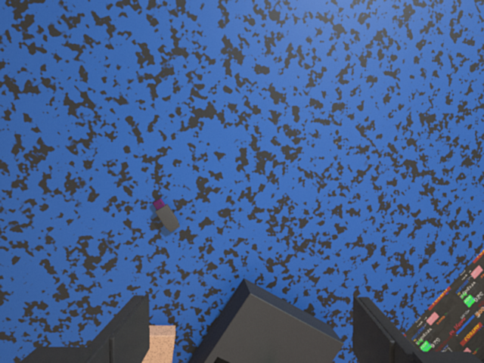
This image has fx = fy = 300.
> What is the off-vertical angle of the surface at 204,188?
about 90°
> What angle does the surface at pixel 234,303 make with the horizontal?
about 90°
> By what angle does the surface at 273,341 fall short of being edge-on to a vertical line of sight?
about 90°
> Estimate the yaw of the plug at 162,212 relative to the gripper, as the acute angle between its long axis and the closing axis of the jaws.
about 61°
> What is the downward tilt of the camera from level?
about 76°
